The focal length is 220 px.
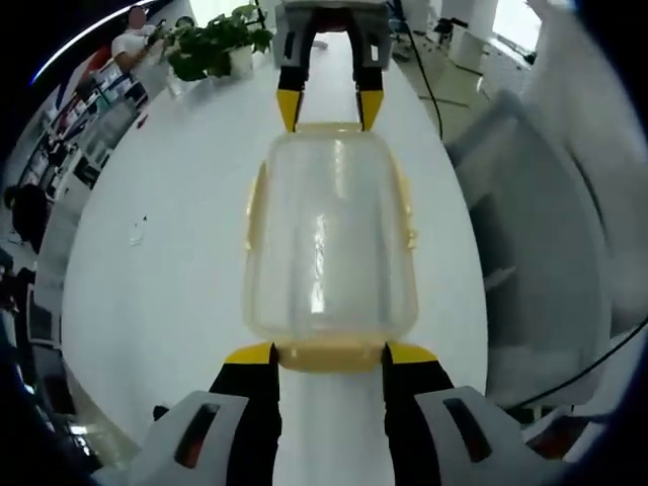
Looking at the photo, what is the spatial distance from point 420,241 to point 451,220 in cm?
6.4

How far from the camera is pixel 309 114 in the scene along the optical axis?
1.248 feet

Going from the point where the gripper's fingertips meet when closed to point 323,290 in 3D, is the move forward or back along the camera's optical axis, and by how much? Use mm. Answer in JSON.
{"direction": "forward", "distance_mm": 71}

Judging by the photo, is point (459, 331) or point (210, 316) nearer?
point (459, 331)

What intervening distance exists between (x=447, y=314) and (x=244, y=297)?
25.5cm

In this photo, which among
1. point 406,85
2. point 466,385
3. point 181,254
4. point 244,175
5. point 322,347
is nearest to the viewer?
point 322,347

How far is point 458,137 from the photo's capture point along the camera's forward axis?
0.993 feet

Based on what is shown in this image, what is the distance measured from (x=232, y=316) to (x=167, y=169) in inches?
15.14

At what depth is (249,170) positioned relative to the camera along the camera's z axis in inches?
13.08

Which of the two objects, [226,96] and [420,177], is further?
[226,96]

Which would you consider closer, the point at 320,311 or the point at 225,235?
the point at 320,311

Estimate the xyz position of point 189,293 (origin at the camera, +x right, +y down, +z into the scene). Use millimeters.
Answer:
(-204, 71, 260)

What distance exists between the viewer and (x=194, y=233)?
0.971 ft

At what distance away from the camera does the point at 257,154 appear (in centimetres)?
34.6

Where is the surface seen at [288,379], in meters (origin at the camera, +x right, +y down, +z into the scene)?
(-0.049, 0.158, 0.213)

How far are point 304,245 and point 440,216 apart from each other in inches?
7.88

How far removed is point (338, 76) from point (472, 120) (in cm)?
37.7

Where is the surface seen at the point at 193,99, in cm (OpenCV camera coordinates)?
(-47.4, -50.4, 51.0)

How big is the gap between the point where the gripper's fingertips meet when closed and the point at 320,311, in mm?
66

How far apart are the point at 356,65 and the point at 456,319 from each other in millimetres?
296

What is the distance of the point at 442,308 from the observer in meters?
0.231

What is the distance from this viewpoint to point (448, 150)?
33.1 cm

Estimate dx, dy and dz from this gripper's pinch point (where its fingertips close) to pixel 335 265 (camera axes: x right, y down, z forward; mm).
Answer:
(8, -30, 77)

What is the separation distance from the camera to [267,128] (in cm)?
37.5

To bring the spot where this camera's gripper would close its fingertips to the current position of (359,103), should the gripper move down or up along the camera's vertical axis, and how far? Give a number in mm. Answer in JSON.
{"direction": "up", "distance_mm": 178}

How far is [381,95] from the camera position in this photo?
0.157 meters

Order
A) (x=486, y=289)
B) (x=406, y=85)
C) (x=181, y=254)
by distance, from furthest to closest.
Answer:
1. (x=406, y=85)
2. (x=181, y=254)
3. (x=486, y=289)
